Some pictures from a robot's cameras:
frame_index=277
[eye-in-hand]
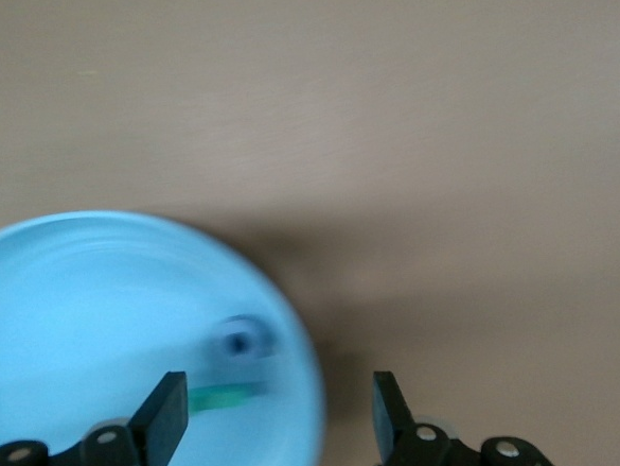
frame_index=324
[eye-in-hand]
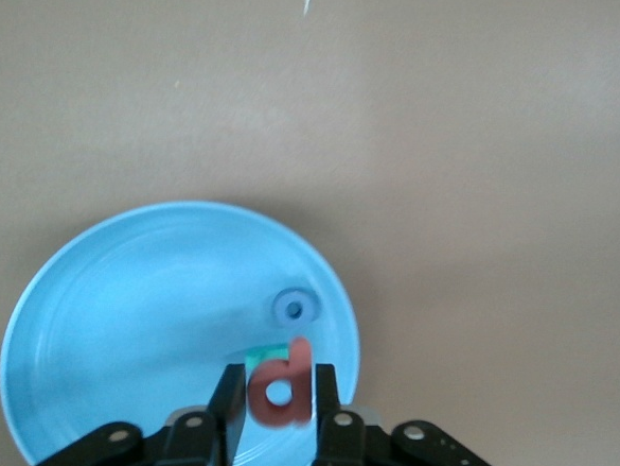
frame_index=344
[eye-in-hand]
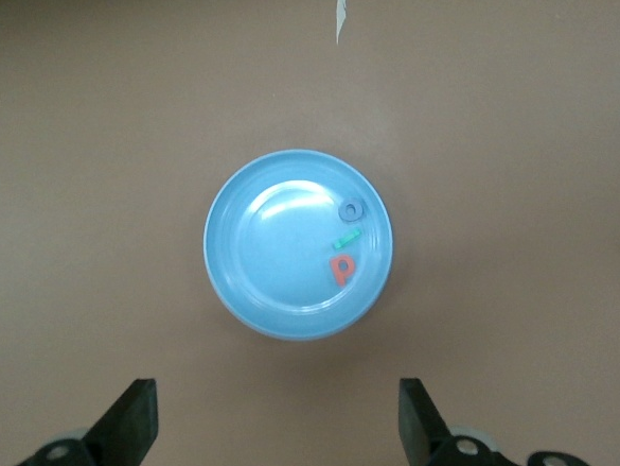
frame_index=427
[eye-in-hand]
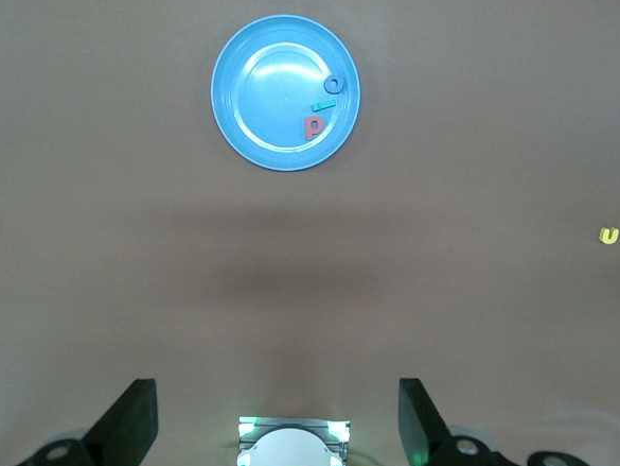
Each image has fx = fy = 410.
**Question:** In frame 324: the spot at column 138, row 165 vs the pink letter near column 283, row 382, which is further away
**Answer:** I think the spot at column 138, row 165.

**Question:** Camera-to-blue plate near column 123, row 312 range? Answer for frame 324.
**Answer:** Depth: 24.0 centimeters.

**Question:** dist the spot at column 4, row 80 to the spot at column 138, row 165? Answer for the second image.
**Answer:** I get 7.9 centimeters.

